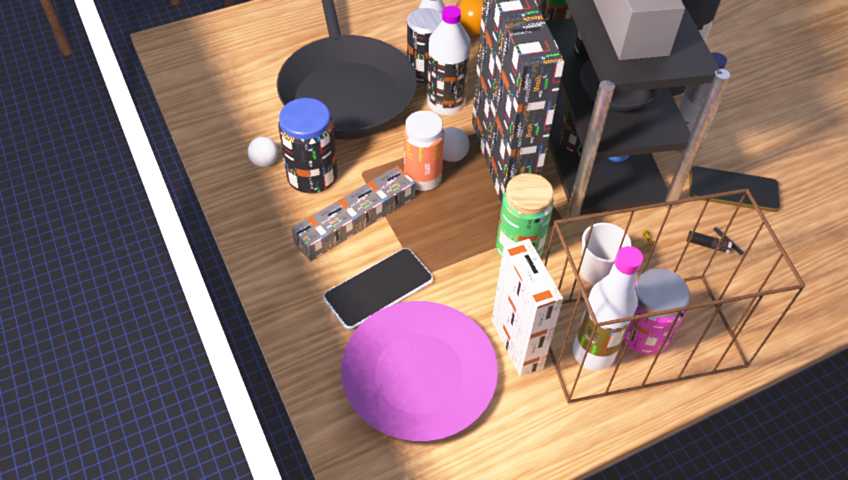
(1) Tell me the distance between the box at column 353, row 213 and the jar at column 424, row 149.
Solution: 0.5 ft
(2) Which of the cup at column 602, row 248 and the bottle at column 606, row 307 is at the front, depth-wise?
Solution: The bottle
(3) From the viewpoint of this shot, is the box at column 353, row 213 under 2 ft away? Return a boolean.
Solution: False
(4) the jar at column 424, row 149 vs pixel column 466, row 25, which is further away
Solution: Pixel column 466, row 25
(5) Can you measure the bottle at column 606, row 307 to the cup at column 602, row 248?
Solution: 0.7 ft
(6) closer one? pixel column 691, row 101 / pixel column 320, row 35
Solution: Pixel column 691, row 101
